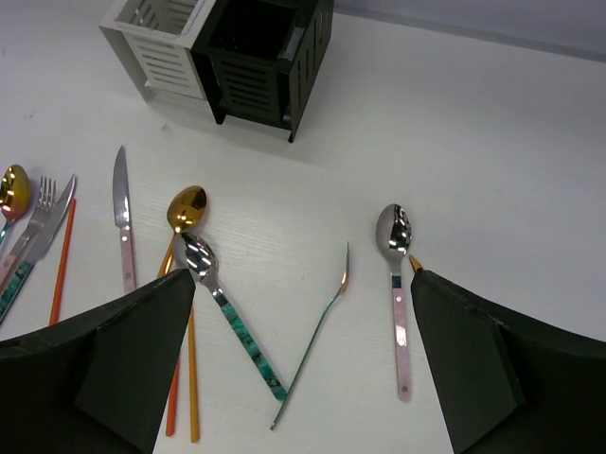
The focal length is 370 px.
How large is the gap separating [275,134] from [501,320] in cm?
43.5

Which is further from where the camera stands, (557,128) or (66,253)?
(557,128)

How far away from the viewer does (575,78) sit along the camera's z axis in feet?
1.689

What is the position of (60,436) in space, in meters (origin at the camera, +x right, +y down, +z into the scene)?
(-0.047, 0.041, 0.072)

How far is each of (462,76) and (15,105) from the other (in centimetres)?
62.6

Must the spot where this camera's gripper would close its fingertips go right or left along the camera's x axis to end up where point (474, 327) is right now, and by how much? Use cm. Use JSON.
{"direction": "right", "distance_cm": 4.4}

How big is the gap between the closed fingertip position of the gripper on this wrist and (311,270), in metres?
0.283

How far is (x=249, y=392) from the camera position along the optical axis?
387 millimetres

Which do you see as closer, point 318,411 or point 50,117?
point 318,411

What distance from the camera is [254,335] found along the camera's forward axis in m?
0.407

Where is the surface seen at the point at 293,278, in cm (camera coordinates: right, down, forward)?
(-0.8, 6.1, 42.8)

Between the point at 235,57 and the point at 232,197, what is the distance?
16.2cm

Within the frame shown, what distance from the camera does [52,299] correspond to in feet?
1.387

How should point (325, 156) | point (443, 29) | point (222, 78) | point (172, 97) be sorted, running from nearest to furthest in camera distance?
point (222, 78) → point (325, 156) → point (172, 97) → point (443, 29)

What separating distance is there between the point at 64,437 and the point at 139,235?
40.3cm

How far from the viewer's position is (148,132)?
49.6 cm

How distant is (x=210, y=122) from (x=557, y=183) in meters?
0.452

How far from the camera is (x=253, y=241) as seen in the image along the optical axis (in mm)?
443

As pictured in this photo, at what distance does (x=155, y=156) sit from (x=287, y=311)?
10.35 inches

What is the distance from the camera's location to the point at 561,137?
0.484 meters

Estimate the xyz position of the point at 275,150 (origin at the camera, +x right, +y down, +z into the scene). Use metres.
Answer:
(-0.032, -0.097, 0.484)

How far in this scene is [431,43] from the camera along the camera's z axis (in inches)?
21.22

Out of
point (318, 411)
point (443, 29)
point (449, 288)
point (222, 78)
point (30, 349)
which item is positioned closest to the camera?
point (30, 349)

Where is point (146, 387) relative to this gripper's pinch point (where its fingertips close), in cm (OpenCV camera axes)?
(-4.4, 2.6, -4.2)

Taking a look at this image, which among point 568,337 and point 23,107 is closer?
point 568,337

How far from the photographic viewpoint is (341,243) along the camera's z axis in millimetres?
441

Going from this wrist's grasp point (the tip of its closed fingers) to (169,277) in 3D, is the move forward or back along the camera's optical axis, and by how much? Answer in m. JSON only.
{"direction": "back", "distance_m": 0.019}
